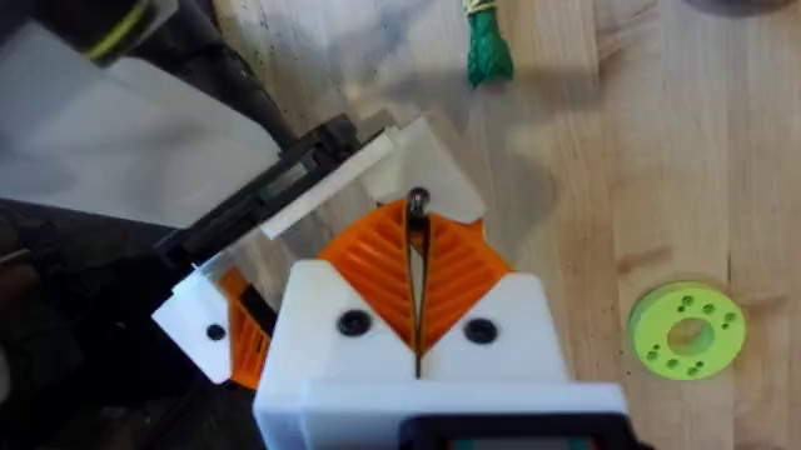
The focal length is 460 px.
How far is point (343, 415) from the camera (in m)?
0.103
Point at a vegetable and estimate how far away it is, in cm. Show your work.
Pixel: (487, 53)
Endpoints: (469, 43), (505, 41)
Apparent size = √((505 − 469)² + (43 − 41)²) = 36 px
Physical size ≈ 2.7 cm
Depth = focal length × physical size / apparent size = 460 × 2.7 / 36 = 34.5 cm
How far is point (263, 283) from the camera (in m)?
0.430
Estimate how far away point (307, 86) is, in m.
0.378
